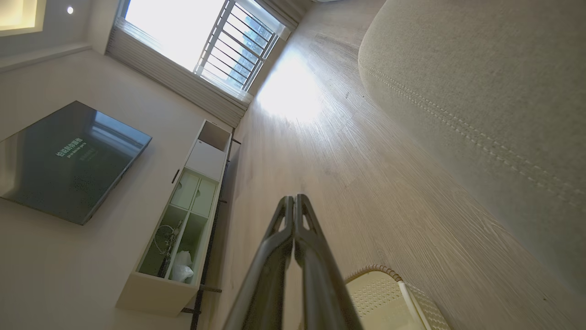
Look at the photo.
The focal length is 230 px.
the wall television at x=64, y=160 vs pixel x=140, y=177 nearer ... the wall television at x=64, y=160
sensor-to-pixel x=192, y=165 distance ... 1.88 m
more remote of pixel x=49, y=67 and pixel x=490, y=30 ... pixel x=49, y=67
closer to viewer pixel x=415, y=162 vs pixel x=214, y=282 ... pixel x=415, y=162
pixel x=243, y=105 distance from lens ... 3.59 m
